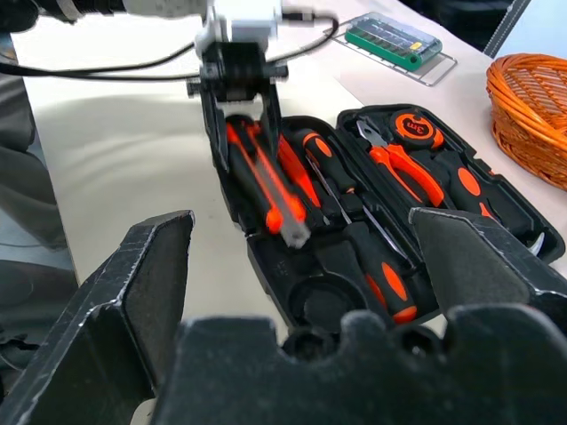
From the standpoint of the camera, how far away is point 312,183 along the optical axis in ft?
1.10

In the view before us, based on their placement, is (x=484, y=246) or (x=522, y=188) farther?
(x=522, y=188)

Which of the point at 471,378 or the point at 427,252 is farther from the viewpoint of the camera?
the point at 427,252

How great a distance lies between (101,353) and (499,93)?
0.48m

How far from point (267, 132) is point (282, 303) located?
0.499 feet

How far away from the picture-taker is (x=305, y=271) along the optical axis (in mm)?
268

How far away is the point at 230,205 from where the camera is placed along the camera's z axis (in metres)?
0.29

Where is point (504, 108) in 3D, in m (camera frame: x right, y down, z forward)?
(0.252, -0.119, 0.398)

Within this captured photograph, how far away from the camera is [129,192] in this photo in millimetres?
306

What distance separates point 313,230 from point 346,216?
0.04 meters

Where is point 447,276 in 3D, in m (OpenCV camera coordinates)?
(0.039, 0.015, 0.084)

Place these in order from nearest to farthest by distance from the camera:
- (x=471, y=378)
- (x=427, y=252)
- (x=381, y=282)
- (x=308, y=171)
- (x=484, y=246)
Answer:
1. (x=471, y=378)
2. (x=484, y=246)
3. (x=427, y=252)
4. (x=381, y=282)
5. (x=308, y=171)

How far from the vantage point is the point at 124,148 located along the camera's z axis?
1.115ft

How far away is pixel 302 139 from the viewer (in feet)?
1.22

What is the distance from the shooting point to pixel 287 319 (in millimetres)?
243

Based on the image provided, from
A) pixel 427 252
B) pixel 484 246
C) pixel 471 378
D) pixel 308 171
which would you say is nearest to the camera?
pixel 471 378

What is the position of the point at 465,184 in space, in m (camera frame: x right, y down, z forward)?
(0.181, -0.028, 0.350)

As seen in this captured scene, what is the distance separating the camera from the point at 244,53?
0.27 meters

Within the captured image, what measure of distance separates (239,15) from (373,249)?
0.20 meters

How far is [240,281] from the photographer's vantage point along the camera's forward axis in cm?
26.9

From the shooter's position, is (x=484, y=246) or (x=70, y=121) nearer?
(x=484, y=246)

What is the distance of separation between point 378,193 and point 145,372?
0.956 feet

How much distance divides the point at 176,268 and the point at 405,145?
0.36 metres
